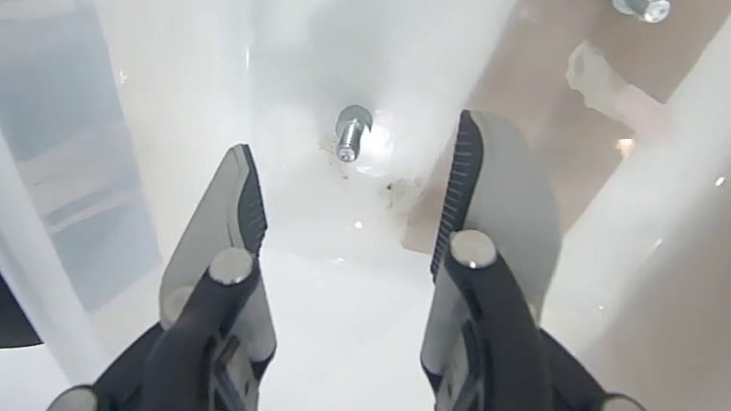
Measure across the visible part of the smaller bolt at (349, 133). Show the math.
Physical size: about 2.1 cm
Edge pixels: (337, 159), (362, 107)
Size in the image = sqrt((362 - 337)^2 + (159 - 107)^2) = 58 px
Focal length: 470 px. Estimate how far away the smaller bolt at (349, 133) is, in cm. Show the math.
Distance from the camera = focal length * physical size / size in the image = 470 * 2.1 / 58 = 17.0 cm
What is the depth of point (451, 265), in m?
0.085
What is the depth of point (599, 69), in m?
0.149
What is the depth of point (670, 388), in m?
0.187
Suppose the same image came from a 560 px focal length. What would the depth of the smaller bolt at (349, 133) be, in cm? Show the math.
Distance from the camera = focal length * physical size / size in the image = 560 * 2.1 / 58 = 20.3 cm
